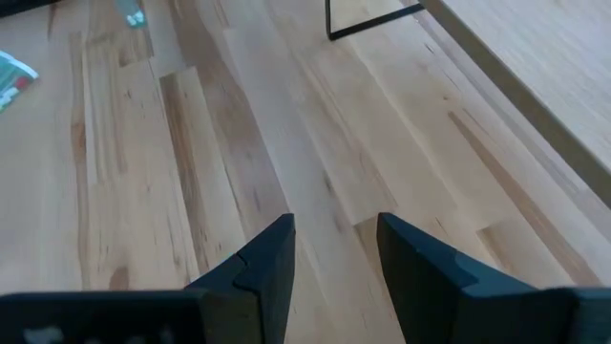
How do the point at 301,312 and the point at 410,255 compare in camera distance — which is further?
the point at 301,312

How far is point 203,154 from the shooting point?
30.7cm

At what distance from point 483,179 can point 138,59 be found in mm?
406

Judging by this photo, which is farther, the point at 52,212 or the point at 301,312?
the point at 52,212

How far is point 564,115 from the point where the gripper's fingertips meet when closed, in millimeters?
105

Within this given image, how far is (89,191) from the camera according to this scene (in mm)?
297

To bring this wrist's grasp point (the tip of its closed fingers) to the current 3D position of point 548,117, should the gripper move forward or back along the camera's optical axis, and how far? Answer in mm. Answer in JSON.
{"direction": "forward", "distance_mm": 20}

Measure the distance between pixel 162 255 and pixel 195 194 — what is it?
5.9 centimetres

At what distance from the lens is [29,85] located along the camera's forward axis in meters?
0.37

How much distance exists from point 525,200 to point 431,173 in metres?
0.08

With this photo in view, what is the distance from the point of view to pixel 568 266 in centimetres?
23.5

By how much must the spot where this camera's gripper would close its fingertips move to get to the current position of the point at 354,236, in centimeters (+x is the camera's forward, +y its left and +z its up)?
(14.9, -2.5, -3.5)

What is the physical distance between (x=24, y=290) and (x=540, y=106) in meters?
0.39

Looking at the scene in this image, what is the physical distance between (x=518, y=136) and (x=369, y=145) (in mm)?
140

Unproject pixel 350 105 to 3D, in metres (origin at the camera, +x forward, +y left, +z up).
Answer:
(0.320, -0.040, 0.069)

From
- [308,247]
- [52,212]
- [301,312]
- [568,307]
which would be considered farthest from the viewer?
[52,212]

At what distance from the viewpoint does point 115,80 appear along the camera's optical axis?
364 mm

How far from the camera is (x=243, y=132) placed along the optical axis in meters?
0.32

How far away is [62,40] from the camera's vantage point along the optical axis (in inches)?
15.94

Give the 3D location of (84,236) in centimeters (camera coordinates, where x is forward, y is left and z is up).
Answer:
(27.6, 20.5, -5.8)

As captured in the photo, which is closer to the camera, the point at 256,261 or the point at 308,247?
the point at 256,261

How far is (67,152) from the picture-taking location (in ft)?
1.05

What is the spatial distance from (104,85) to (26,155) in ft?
0.36

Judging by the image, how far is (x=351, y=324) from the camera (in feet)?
0.75

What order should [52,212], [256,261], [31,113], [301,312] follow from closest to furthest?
[256,261]
[301,312]
[52,212]
[31,113]

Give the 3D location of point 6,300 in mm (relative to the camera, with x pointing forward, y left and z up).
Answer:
(35, 34, -14)

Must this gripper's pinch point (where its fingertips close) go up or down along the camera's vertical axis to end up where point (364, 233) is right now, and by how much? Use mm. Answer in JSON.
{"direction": "down", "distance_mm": 32}
